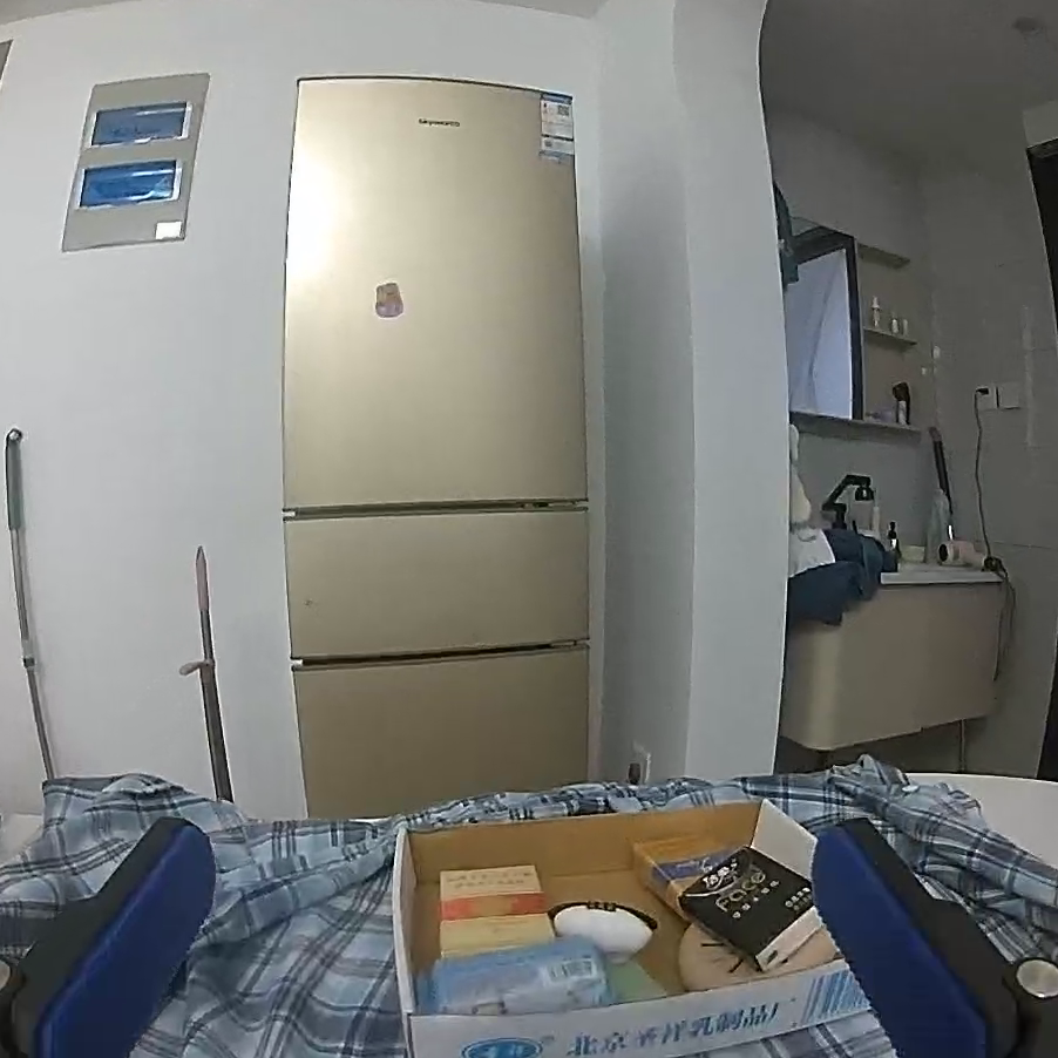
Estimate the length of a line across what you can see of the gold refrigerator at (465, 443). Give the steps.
Real span ≈ 51.3 cm
Opposite edges: (285, 449), (584, 440)
Span in pixels = √((584 - 285)² + (449 - 440)²) = 299 px
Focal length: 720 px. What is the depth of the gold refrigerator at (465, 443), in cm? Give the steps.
Distance = focal length × real span / span in pixels = 720 × 51.3 / 299 = 123.5 cm
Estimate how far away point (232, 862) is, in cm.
44.1
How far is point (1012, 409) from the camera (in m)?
1.765
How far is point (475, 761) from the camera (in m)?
1.270
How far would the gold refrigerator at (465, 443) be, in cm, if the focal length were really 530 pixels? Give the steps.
Distance = focal length × real span / span in pixels = 530 × 51.3 / 299 = 90.9 cm
